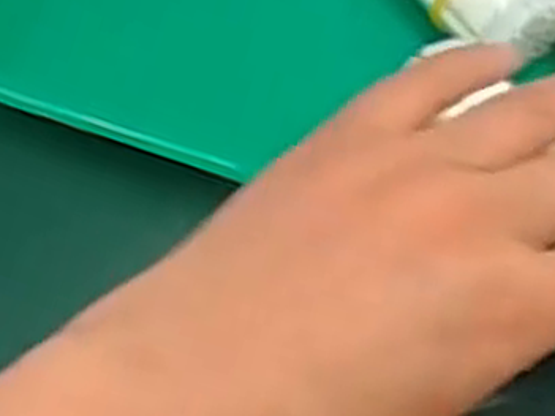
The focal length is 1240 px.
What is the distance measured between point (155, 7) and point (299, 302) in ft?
0.685

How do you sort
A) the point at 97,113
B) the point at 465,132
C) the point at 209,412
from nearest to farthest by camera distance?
the point at 209,412, the point at 465,132, the point at 97,113

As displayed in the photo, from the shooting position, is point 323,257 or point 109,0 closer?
point 323,257

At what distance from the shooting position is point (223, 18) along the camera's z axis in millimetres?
470

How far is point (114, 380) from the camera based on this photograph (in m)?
0.276

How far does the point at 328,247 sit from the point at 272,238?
0.55 inches

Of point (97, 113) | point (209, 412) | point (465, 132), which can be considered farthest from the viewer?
point (97, 113)

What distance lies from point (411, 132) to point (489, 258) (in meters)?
0.039

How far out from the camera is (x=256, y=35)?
1.552 ft

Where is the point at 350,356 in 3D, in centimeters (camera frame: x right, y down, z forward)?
(1.6, 3.3, 27.9)

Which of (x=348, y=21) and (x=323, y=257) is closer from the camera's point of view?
(x=323, y=257)

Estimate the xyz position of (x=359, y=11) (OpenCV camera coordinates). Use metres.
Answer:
(0.032, -0.077, 0.483)

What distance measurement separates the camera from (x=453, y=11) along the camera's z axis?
0.423 metres

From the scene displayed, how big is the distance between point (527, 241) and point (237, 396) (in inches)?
3.19

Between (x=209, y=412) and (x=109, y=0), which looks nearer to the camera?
(x=209, y=412)

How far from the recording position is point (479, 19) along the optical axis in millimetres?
419

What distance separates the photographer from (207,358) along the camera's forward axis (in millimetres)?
278

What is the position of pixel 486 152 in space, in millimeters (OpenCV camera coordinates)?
(52, -14, 305)

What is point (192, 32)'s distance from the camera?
465 mm

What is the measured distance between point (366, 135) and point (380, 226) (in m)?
0.029

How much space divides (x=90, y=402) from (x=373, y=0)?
256 mm

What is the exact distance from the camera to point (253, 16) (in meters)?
0.474

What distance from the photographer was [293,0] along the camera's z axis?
0.479 m
